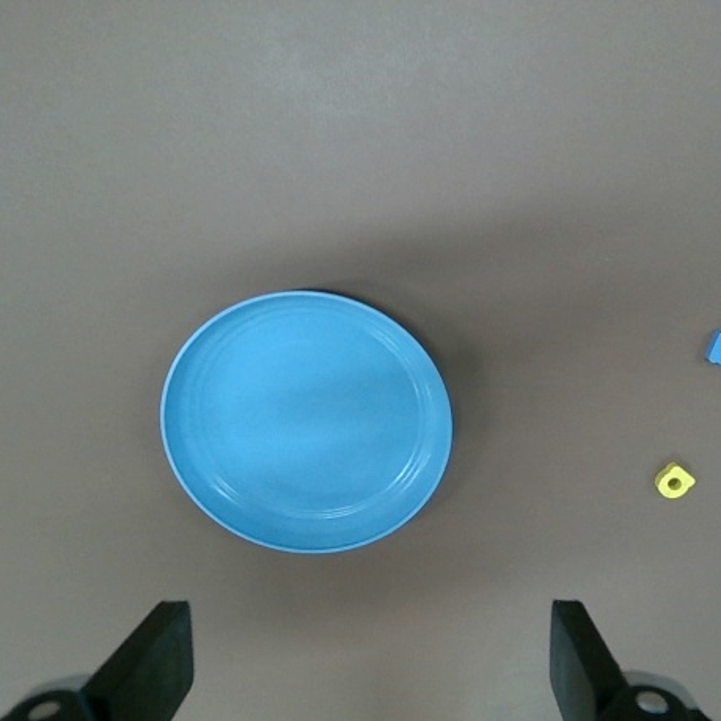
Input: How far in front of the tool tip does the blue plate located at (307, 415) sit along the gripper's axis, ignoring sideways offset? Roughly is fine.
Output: 11 inches
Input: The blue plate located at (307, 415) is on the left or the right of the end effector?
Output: left
